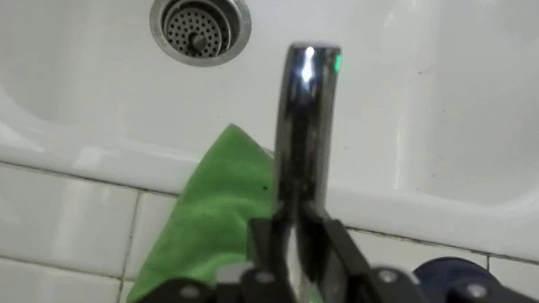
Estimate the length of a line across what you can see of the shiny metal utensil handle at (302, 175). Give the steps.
True size ≈ 1.7 cm
Endpoints: (274, 172), (326, 178)
Apparent size = √((326 - 274)² + (178 - 172)²) = 52 px
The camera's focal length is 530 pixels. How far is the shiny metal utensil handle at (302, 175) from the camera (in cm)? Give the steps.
Distance from the camera = focal length · true size / apparent size = 530 · 1.7 / 52 = 17.3 cm
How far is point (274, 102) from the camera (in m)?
0.573
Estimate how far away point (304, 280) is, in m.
0.178
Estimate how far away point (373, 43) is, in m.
0.597
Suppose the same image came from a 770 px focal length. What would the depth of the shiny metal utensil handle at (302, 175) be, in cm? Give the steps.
Distance from the camera = focal length · true size / apparent size = 770 · 1.7 / 52 = 25.2 cm
